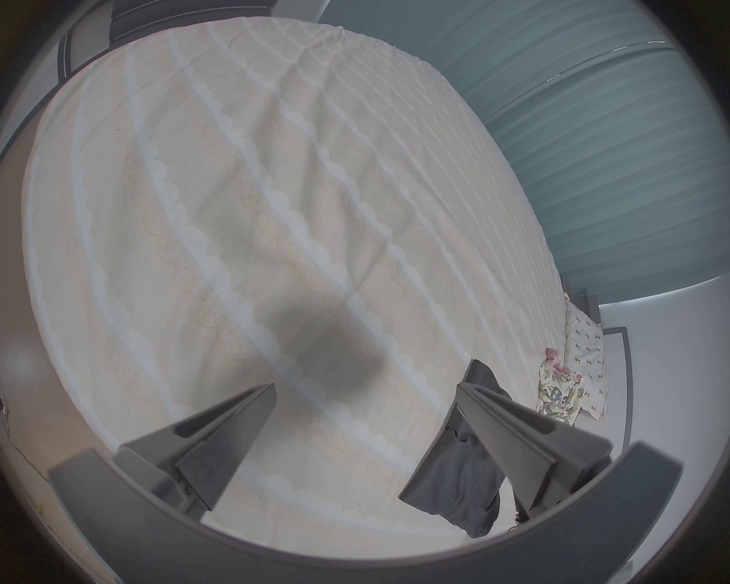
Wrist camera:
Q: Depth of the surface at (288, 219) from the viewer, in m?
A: 0.151 m
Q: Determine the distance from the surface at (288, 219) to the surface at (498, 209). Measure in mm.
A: 521 mm
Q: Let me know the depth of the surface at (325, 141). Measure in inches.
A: 7.2 in
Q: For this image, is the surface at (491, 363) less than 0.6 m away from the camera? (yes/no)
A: yes
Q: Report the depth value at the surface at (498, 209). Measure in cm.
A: 43.1 cm
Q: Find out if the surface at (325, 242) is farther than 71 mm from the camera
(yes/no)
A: yes
